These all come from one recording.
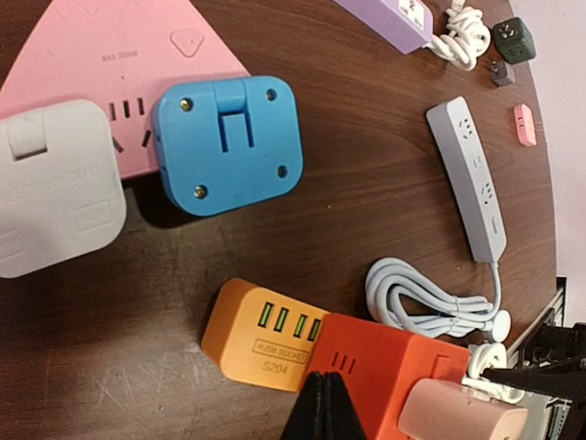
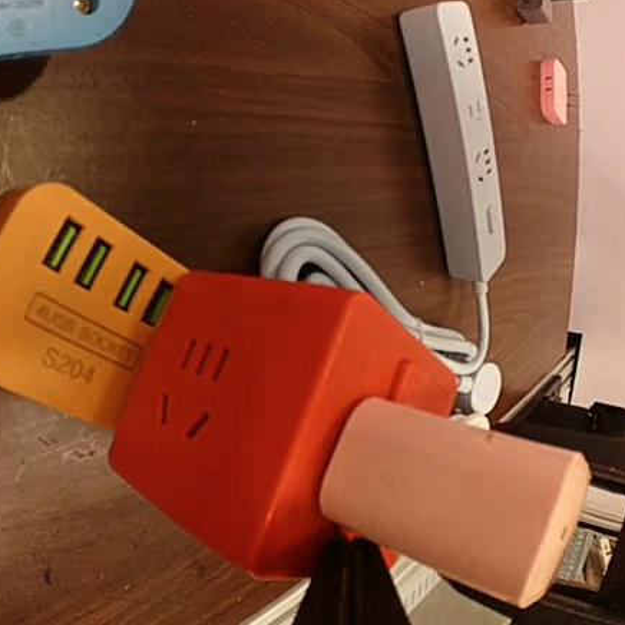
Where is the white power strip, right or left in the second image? right
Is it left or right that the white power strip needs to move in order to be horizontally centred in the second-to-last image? left
